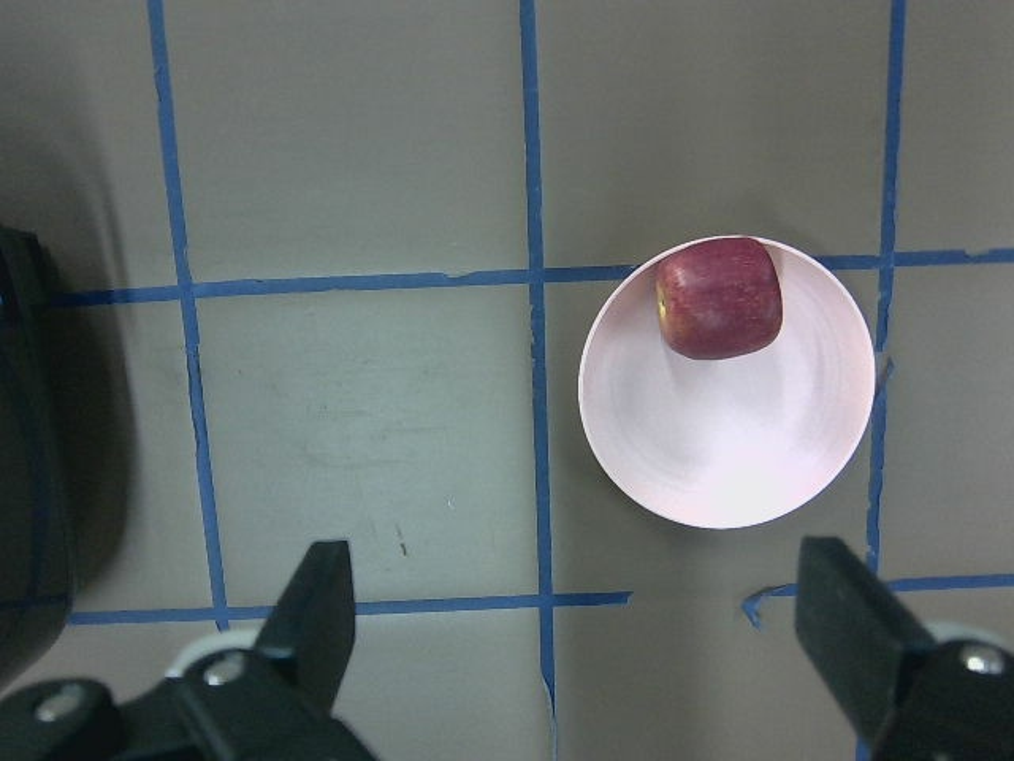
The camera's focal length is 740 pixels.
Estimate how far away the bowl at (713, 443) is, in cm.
49.6
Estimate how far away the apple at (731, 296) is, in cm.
42.4
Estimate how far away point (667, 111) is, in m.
0.490
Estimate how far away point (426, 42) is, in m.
0.481
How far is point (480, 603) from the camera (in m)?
0.546
